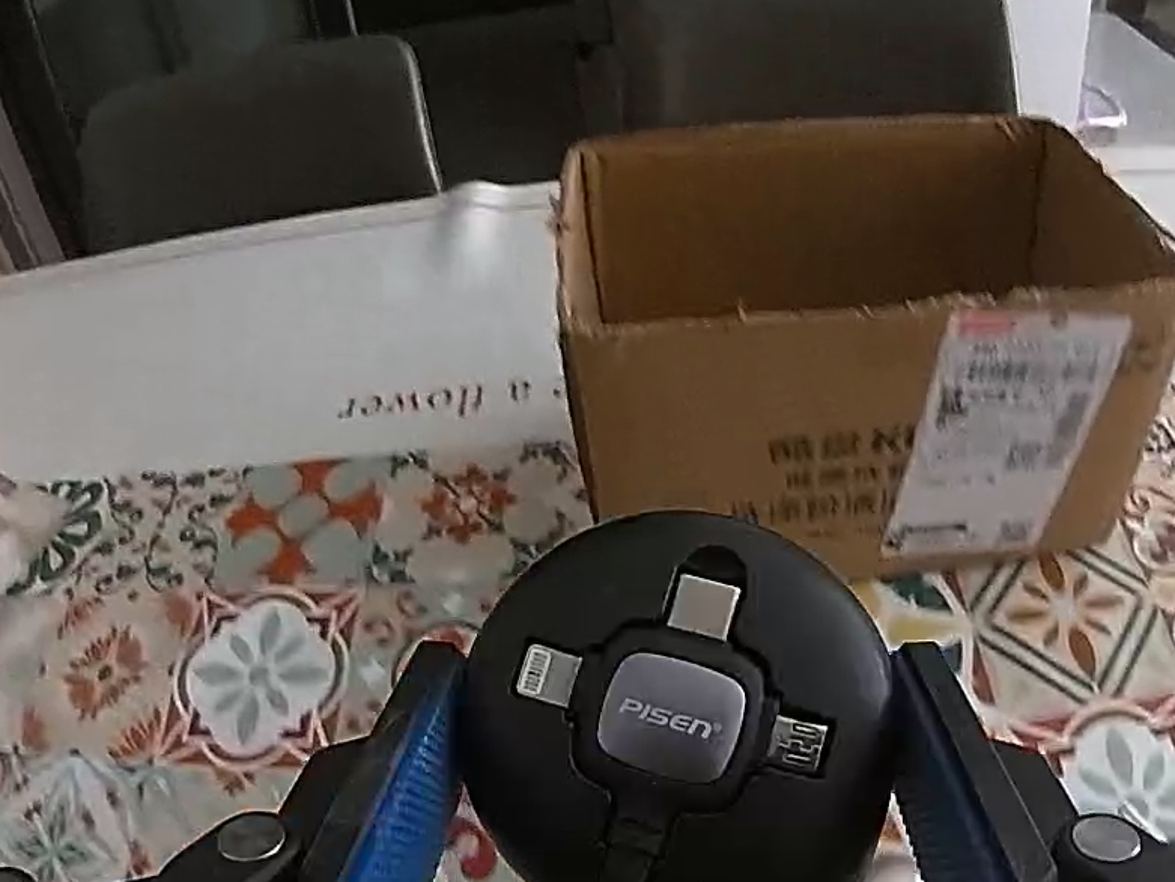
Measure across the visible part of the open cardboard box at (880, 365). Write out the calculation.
Actual size: about 21.0 cm
Endpoints: (872, 118), (887, 574)
Size in pixels = sqrt((887 - 872)^2 + (574 - 118)^2) = 456 px
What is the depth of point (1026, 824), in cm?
8.0
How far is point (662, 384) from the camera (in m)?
0.328
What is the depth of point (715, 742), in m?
0.100
